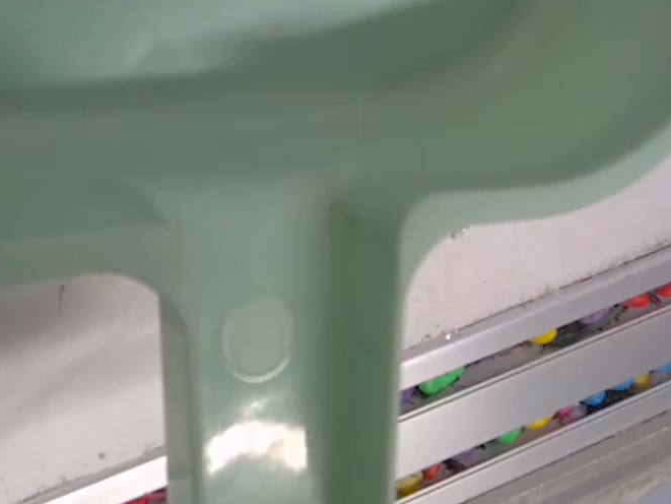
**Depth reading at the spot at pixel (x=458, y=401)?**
~195 mm

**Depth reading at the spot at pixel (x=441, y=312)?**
~172 mm

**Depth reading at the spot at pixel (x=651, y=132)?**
~92 mm

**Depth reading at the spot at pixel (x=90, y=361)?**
~131 mm

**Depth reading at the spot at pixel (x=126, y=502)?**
~156 mm

